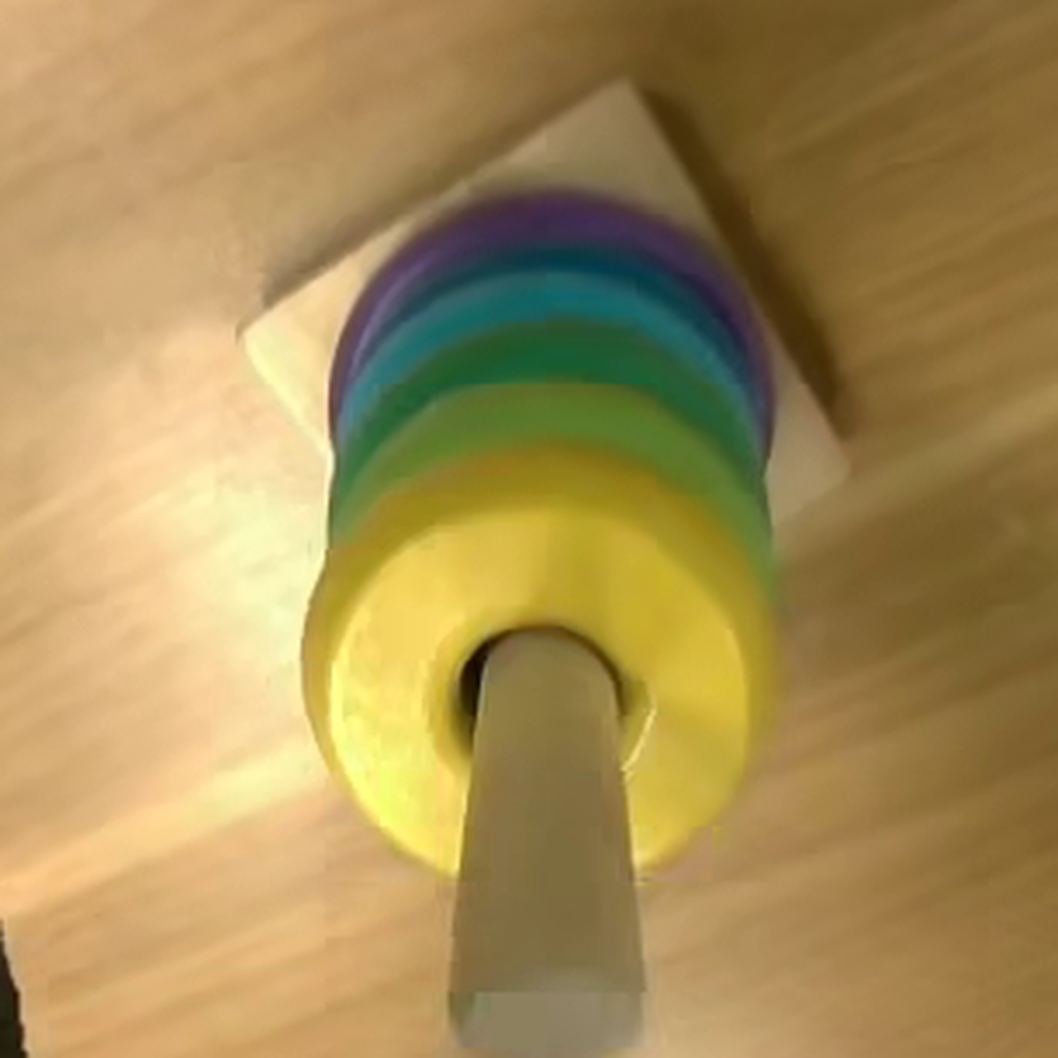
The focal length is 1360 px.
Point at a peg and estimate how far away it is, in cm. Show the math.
Pixel: (548, 879)
Opposite edges: (461, 855), (630, 855)
Span in pixels = 630 − 461 = 169 px
Physical span ≈ 1.3 cm
Depth = focal length × physical span ÷ span in pixels = 1360 × 1.3 ÷ 169 = 10.5 cm
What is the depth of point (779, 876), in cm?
30.7
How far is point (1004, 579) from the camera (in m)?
0.283
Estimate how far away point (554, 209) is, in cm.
22.0
